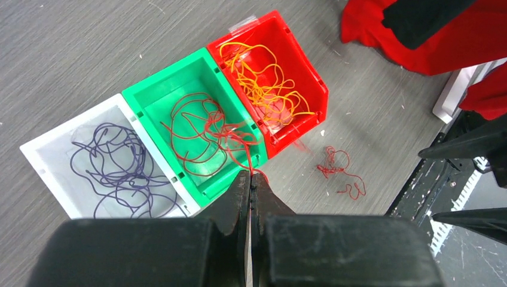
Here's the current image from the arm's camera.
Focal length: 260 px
depth check: the white bin near x=49, y=150 vs the green plastic bin near x=192, y=76, which is farther
Answer in a sentence.
Between the white bin near x=49, y=150 and the green plastic bin near x=192, y=76, the more distant from the lens is the green plastic bin.

Longest visible extent of the red plastic bin near x=266, y=31? Report lengths in centimeters. Answer in a sentence.
The estimate for the length of the red plastic bin near x=266, y=31 is 18.0 cm.

From the camera, how far is the red plastic bin near x=266, y=31? Report lengths in centimeters. Answer in a sentence.
The red plastic bin near x=266, y=31 appears at a camera distance of 38.4 cm.

